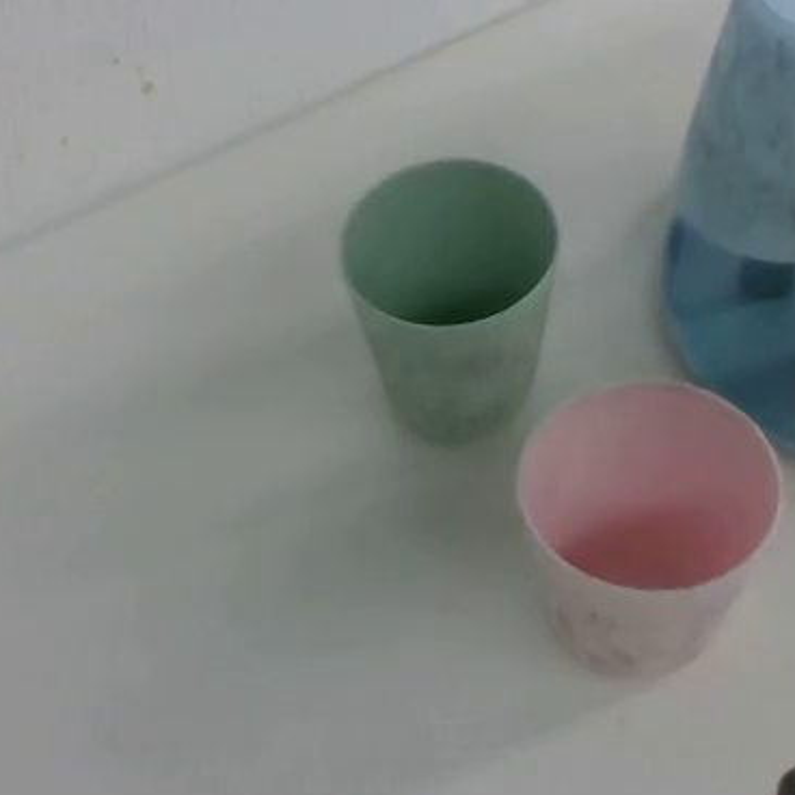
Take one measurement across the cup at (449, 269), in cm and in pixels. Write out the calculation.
Actual size ≈ 10.8 cm
Endpoints: (449, 160), (449, 441)
Apparent size = 441 - 160 = 281 px
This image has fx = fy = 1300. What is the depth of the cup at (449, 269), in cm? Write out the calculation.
Depth = focal length * actual size / apparent size = 1300 * 10.8 / 281 = 50.0 cm
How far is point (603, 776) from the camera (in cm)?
45.0
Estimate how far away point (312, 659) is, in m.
0.487
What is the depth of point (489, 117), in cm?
62.3
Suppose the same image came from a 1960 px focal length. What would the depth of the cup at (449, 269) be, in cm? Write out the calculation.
Depth = focal length * actual size / apparent size = 1960 * 10.8 / 281 = 75.3 cm
